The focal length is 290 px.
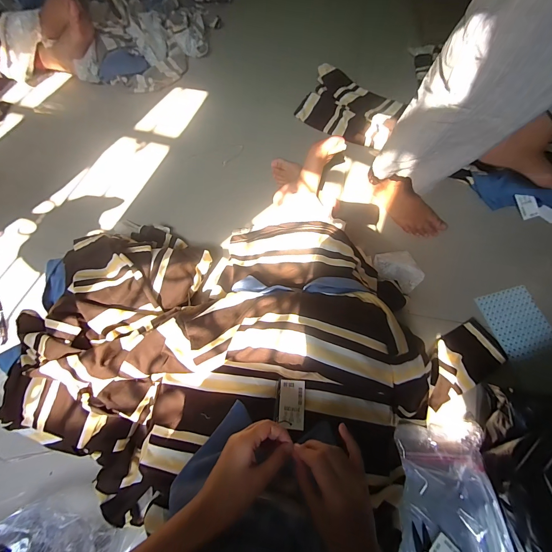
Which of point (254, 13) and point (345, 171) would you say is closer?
point (345, 171)

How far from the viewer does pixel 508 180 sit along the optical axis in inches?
28.04

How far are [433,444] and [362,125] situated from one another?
78.2 cm

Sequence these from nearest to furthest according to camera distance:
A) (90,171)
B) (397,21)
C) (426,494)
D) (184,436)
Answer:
1. (184,436)
2. (426,494)
3. (90,171)
4. (397,21)

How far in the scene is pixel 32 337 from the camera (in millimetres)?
476

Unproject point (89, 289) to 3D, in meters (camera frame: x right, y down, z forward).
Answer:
(-0.339, 0.026, 0.520)

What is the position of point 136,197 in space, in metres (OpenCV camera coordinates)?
(-0.371, -0.208, 0.767)

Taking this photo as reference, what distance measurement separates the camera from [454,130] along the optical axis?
454 millimetres

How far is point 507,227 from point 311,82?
28.30 inches

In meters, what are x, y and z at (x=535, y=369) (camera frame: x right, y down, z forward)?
(0.506, 0.183, 0.575)

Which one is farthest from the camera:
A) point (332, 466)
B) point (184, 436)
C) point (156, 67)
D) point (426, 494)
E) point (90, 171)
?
point (156, 67)

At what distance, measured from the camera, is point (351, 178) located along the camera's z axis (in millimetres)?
779

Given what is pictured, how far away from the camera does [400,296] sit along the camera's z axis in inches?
23.94

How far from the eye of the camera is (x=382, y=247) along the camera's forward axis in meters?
0.71

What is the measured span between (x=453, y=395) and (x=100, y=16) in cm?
134.8

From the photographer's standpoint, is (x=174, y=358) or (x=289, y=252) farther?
(x=289, y=252)

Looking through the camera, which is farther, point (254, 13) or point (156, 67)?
point (254, 13)

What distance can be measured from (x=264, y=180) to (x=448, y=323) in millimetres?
563

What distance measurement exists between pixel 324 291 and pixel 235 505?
30.3 centimetres

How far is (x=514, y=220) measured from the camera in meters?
0.72

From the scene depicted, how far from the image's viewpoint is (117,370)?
43.7cm

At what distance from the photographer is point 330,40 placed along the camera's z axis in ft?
3.48

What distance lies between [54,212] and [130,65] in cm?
53.0
